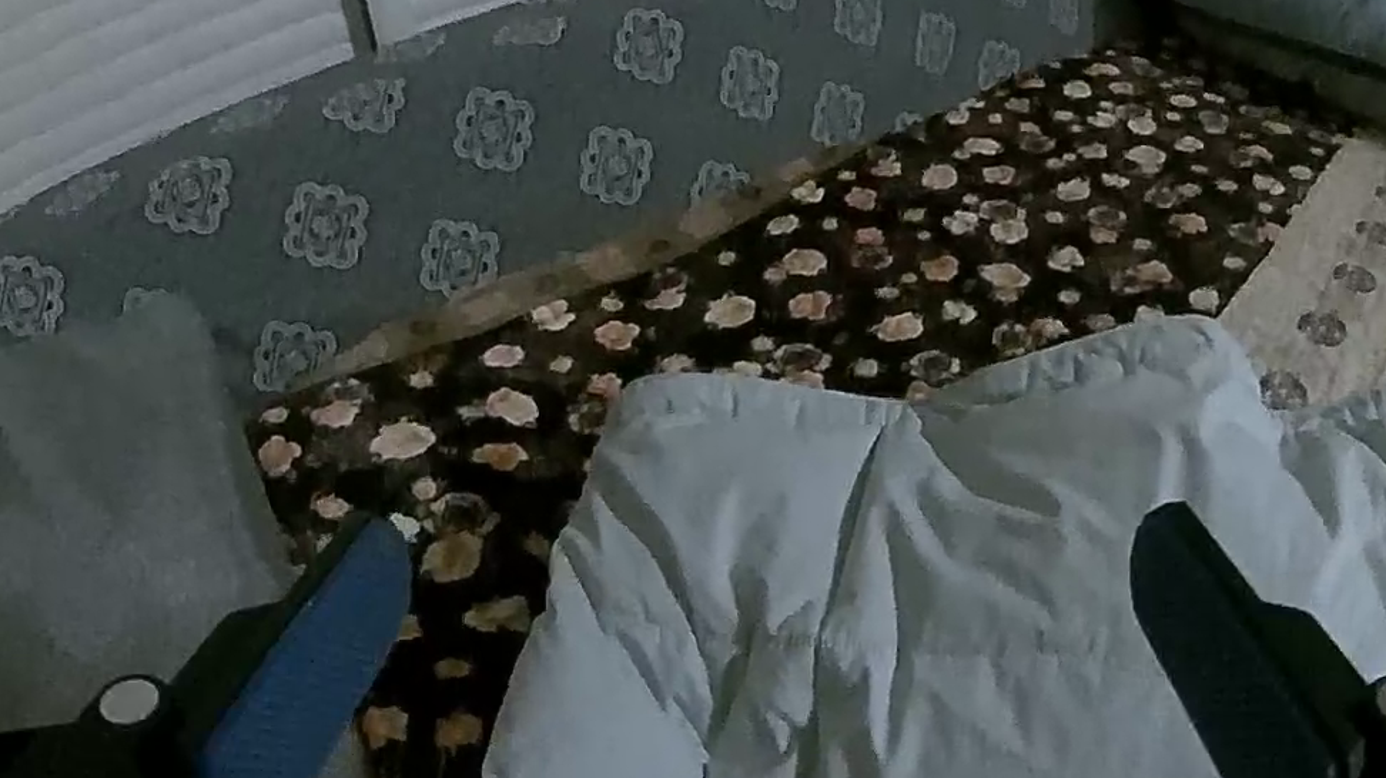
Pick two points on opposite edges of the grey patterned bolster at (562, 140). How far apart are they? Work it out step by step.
True size ≈ 25.7 cm
Edge pixels: (506, 7), (605, 240)
Size in the image = sqrt((605 - 506)^2 + (240 - 7)^2) = 253 px
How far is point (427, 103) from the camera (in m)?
0.76
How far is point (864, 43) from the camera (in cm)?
103.0
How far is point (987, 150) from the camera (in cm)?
100.1
